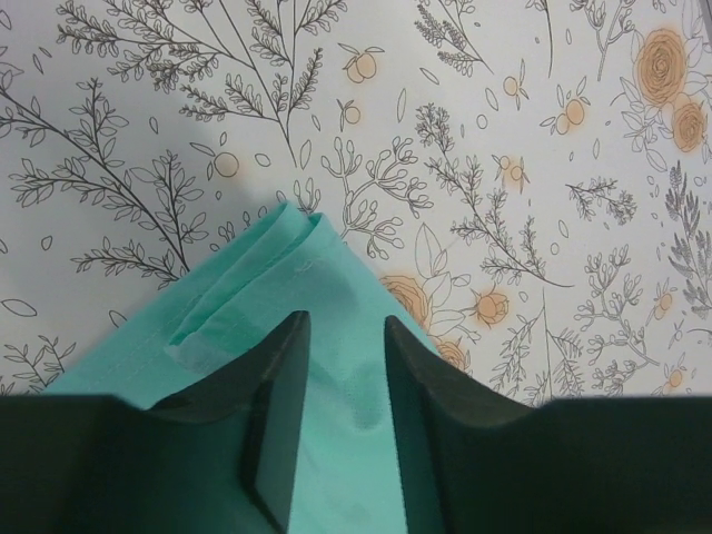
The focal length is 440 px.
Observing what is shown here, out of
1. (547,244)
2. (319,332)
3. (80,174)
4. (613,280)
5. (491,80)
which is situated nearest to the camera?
(80,174)

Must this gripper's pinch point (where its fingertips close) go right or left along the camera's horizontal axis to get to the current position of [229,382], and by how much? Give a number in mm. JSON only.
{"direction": "left", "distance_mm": 22}

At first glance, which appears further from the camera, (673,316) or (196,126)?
(673,316)

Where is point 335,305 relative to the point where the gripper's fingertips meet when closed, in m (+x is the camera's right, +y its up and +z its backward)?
(-0.003, 0.004, -0.026)

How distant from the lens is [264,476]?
7.9 cm

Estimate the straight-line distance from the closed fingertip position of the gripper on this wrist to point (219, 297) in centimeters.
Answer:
4.9

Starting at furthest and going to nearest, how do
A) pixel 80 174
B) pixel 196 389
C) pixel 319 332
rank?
pixel 319 332
pixel 80 174
pixel 196 389

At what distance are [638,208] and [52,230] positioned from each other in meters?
0.284

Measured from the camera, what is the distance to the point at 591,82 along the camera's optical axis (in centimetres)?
21.9

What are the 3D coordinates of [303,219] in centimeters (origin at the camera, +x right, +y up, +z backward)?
(-1.7, 2.0, -17.3)

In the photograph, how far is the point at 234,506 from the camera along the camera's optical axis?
0.067 m

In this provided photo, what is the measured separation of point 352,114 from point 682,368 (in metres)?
0.277

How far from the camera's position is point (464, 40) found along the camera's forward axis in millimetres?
190

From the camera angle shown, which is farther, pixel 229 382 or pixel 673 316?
pixel 673 316

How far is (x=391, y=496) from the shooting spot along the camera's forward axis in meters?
0.201

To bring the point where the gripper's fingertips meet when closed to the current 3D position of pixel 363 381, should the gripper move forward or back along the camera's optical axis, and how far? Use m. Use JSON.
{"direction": "forward", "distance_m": 0.036}

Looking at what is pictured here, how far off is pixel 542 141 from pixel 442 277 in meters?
0.085

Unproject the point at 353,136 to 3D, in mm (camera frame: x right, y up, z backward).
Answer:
(2, 55, -179)

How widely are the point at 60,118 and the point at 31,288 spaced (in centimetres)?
5.8

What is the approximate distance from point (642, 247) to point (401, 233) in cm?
15.9

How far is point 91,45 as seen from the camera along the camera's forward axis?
0.142m

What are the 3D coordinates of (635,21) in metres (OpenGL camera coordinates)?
(0.149, 0.128, -0.222)

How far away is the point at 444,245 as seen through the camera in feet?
0.667

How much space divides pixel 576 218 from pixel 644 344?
0.103 meters

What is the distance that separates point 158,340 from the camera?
16.2 centimetres

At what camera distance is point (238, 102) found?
0.162 meters

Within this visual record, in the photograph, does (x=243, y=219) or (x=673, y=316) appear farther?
(x=673, y=316)
